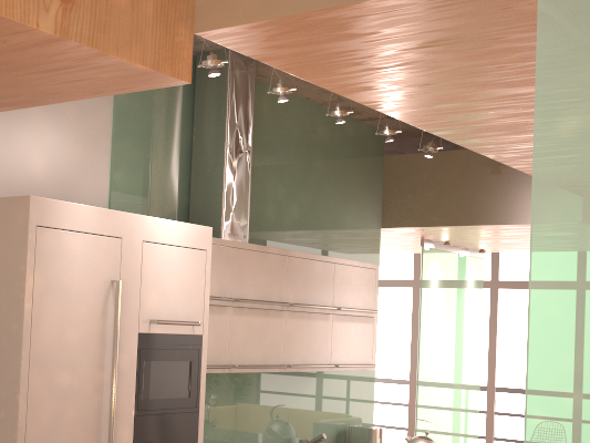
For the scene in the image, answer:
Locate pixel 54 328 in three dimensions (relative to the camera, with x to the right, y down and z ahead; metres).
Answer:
(-0.99, 0.44, 3.94)

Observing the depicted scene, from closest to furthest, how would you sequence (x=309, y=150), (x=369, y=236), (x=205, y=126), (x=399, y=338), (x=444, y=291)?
(x=205, y=126)
(x=309, y=150)
(x=369, y=236)
(x=444, y=291)
(x=399, y=338)

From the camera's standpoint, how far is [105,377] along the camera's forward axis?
13.7 ft

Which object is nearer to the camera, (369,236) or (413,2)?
(413,2)

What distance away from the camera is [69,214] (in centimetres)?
404

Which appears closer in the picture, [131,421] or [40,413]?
[40,413]

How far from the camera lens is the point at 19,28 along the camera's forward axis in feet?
9.22

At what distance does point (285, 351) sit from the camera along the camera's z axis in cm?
592

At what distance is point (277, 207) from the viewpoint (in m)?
6.58

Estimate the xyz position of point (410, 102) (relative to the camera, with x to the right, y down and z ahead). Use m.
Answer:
(0.49, -0.51, 4.32)

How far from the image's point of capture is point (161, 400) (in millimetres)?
4479

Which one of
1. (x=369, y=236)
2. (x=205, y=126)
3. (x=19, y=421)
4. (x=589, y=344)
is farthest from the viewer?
(x=369, y=236)

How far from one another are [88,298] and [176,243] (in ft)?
2.09

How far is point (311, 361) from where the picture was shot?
6170 millimetres

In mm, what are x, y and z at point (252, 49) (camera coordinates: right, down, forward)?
(-154, -620, 3580)

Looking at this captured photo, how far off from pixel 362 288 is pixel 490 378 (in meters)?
5.53

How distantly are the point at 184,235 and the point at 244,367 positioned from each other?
3.77 feet

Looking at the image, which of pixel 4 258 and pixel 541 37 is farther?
pixel 4 258

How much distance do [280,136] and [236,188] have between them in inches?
40.2

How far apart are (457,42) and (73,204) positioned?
1694 millimetres

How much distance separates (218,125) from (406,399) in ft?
24.3

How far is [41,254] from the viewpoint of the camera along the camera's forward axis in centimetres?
390

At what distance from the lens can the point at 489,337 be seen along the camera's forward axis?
11820 mm
